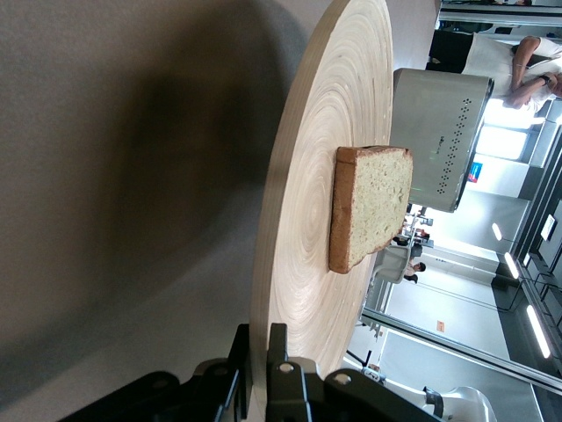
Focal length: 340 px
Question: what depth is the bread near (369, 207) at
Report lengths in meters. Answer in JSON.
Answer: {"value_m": 0.259}

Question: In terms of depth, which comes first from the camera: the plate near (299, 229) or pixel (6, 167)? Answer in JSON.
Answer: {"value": "pixel (6, 167)"}

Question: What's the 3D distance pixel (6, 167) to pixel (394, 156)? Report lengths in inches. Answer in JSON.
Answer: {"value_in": 9.5}

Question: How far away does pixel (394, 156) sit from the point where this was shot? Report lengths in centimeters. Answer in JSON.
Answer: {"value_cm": 27.0}

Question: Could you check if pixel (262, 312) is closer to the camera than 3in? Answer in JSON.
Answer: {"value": false}

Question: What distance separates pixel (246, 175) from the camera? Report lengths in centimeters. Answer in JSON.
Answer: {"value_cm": 25.1}

